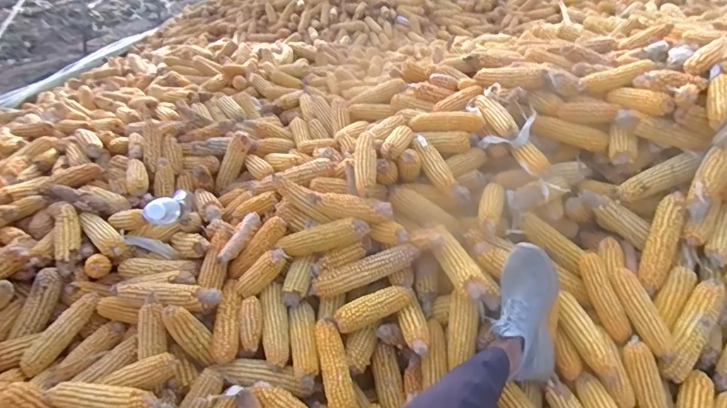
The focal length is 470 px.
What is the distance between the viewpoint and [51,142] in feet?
4.179

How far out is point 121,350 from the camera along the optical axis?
2.606ft

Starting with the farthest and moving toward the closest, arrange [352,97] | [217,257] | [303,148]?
[352,97] > [303,148] > [217,257]

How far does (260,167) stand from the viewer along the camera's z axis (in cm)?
109.6

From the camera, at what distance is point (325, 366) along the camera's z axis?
30.52 inches

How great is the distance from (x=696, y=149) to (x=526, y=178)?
32.1cm

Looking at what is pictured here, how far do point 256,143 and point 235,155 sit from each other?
0.204ft

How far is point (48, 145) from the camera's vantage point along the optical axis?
126.8 cm

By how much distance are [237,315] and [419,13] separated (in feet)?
6.986

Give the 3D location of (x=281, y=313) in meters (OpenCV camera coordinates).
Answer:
(-0.149, 0.199, 0.850)

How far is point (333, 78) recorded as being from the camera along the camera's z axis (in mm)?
1515

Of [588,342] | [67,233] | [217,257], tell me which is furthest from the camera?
[67,233]

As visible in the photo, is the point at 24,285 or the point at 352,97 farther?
the point at 352,97

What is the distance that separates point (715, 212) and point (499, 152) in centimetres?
40.2

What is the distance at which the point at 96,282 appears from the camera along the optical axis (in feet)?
2.924

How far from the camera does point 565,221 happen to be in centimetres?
96.3

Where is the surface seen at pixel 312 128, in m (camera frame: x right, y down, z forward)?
(-0.139, -0.206, 1.265)

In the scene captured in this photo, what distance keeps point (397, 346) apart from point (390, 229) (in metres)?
0.215

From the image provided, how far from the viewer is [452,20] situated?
8.228 feet

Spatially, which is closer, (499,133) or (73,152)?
(499,133)

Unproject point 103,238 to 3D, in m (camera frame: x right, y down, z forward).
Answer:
(-0.529, 0.071, 0.948)

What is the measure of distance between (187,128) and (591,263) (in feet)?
3.358

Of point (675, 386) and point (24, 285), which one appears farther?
point (24, 285)
